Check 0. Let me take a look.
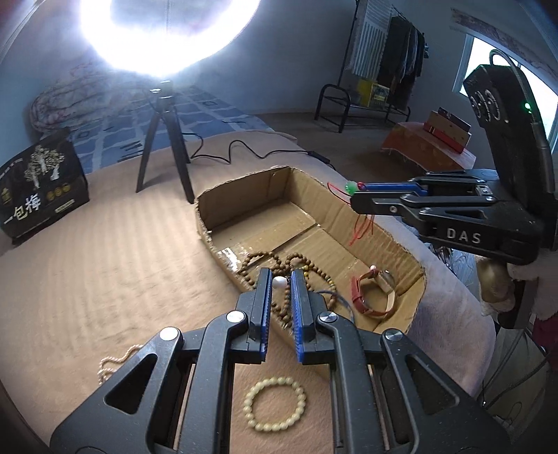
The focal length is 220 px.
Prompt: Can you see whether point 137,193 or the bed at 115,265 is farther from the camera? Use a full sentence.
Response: Of point 137,193 and the bed at 115,265, the one with the larger depth is point 137,193.

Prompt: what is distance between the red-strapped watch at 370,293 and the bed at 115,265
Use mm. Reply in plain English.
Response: Straight-line distance, the red-strapped watch at 370,293 to the bed at 115,265: 333 mm.

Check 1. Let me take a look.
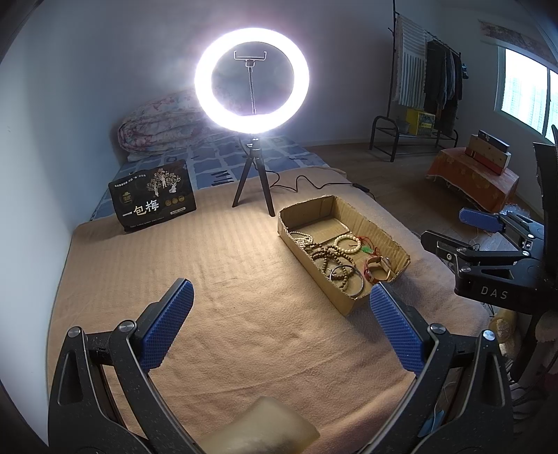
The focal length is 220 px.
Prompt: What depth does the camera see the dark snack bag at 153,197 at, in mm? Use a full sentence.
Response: The camera depth at the dark snack bag at 153,197 is 506 mm.

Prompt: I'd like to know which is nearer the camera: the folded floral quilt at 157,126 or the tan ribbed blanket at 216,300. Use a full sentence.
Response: Of the folded floral quilt at 157,126 and the tan ribbed blanket at 216,300, nearest the camera position is the tan ribbed blanket.

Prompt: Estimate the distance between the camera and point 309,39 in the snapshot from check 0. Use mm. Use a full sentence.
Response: Point 309,39 in the snapshot from check 0 has a depth from the camera of 1395 mm.

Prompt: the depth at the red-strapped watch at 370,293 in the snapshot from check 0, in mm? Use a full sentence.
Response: Seen from the camera, the red-strapped watch at 370,293 in the snapshot from check 0 lies at a depth of 244 mm.

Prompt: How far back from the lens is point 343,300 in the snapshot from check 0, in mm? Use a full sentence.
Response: From the lens, point 343,300 in the snapshot from check 0 is about 227 mm away.

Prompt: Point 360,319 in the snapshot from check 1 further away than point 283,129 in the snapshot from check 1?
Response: nope

